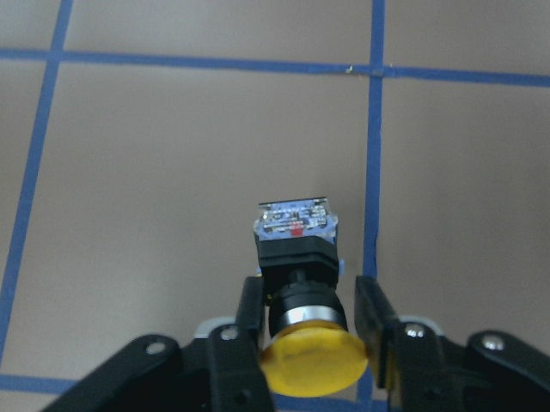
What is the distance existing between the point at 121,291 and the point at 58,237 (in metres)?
0.056

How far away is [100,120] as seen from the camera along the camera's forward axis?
28.1 centimetres

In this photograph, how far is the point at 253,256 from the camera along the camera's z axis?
0.894ft

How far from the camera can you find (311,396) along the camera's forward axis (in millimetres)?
146

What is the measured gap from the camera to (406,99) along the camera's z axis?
0.954ft

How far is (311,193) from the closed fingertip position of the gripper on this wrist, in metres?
0.129

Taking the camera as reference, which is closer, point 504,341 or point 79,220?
point 504,341

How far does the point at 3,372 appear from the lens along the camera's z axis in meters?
0.258

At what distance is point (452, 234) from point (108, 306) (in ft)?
0.780

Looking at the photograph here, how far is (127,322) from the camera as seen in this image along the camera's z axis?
0.867 feet

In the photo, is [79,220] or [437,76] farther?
[437,76]

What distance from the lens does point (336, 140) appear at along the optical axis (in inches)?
11.22

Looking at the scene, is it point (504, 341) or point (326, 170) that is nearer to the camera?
point (504, 341)

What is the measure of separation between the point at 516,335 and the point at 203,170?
0.242 metres

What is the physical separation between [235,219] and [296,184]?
0.048 m

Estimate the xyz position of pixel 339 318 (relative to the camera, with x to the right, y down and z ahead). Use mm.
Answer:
(20, 40, 142)

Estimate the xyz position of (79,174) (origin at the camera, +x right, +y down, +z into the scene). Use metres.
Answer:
(-0.139, -0.021, 0.276)

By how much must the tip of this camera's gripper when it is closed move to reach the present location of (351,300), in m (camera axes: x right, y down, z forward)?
(0.036, 0.026, 0.112)

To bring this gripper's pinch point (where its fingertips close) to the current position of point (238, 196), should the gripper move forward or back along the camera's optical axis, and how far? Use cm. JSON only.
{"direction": "forward", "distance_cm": 11.8}

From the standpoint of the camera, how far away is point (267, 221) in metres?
0.178

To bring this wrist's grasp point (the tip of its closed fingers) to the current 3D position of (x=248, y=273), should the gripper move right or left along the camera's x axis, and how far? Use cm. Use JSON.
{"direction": "left", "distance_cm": 3.4}

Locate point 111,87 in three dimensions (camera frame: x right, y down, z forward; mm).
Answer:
(-121, -83, 285)

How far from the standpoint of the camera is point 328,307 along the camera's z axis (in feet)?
0.467

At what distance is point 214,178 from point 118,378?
0.195 metres

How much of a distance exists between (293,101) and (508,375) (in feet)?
0.752
